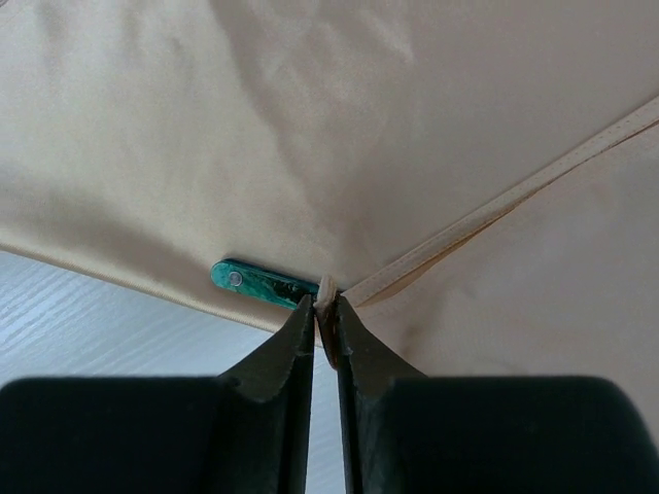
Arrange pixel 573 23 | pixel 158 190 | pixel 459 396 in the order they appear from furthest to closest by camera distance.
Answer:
1. pixel 158 190
2. pixel 573 23
3. pixel 459 396

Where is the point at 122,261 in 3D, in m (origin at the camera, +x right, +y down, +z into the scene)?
(-0.095, 0.006, 0.185)

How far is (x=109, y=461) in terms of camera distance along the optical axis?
30mm

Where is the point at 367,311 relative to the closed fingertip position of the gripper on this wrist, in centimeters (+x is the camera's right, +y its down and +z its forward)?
(1.9, 0.6, 2.1)

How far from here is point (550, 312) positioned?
15.9cm

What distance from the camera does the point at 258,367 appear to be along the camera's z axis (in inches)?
3.31

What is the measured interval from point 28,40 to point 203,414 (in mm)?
217

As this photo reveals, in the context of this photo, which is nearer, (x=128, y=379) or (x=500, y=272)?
(x=128, y=379)

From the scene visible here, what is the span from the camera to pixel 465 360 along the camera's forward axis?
0.167 metres

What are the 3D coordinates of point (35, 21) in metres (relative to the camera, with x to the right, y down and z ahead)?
(-0.129, -0.100, 0.176)

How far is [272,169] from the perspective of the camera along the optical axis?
0.171m

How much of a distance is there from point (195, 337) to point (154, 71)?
0.390 ft

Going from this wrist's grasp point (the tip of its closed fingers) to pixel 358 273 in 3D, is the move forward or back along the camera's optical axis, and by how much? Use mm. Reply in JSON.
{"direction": "forward", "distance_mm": 21}

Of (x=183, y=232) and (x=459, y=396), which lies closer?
(x=459, y=396)

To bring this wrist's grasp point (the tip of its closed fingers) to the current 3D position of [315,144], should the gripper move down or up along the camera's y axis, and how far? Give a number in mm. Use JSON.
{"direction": "up", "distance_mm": 64}

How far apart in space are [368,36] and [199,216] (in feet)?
0.337

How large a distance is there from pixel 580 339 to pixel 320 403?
4.38 inches

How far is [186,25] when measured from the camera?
168 mm

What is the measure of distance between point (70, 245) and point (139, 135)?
0.205 feet

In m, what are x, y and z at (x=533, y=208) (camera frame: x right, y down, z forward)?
(0.081, -0.016, 0.158)

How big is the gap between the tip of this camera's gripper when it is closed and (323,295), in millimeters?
6

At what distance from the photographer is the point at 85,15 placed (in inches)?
6.81

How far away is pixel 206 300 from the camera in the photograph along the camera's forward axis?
18.1 centimetres

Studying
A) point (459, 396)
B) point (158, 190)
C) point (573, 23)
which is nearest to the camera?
point (459, 396)

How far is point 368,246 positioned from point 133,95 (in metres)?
0.122

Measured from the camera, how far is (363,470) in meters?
0.062
